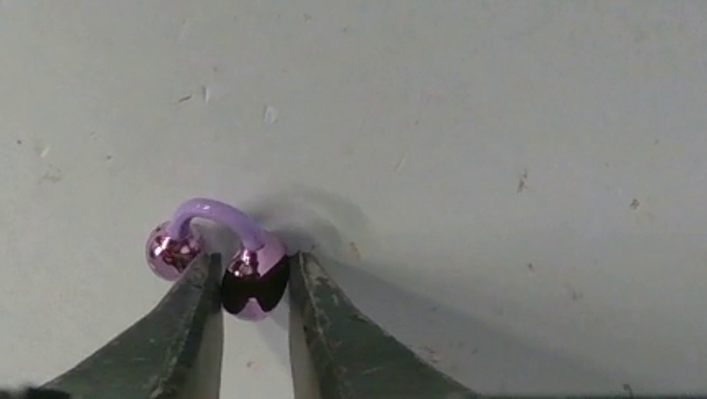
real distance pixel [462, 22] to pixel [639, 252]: 5.5 cm
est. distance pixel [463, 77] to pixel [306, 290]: 4.8 cm
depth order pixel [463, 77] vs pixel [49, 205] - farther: Pixel [49, 205]
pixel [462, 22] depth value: 12.7 cm
